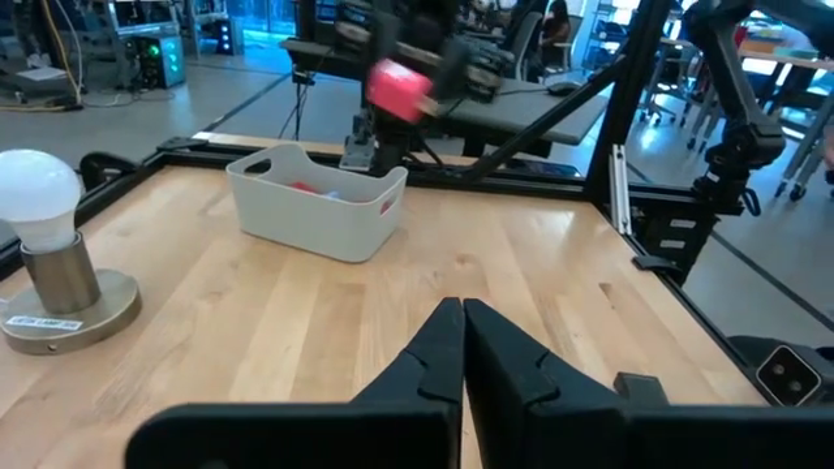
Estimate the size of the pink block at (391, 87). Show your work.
Actual size ≈ 5.1 cm
Opposite edges: (370, 77), (421, 101)
Size in pixels = √((421 − 370)² + (101 − 77)²) = 56 px
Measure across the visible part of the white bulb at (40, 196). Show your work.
Actual size ≈ 7.9 cm
Opposite edges: (40, 151), (40, 252)
Size in pixels = 252 − 151 = 101 px
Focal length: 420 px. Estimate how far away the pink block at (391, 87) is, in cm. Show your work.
Distance = focal length × actual size ÷ size in pixels = 420 × 5.1 ÷ 56 = 38.2 cm
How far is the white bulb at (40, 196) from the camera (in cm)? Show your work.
Distance = focal length × actual size ÷ size in pixels = 420 × 7.9 ÷ 101 = 32.9 cm
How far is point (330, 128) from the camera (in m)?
3.357
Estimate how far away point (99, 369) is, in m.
0.333
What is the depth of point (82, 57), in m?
3.830
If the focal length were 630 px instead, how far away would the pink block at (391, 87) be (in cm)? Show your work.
Distance = focal length × actual size ÷ size in pixels = 630 × 5.1 ÷ 56 = 57.4 cm
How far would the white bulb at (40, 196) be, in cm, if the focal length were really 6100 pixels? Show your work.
Distance = focal length × actual size ÷ size in pixels = 6100 × 7.9 ÷ 101 = 477.1 cm
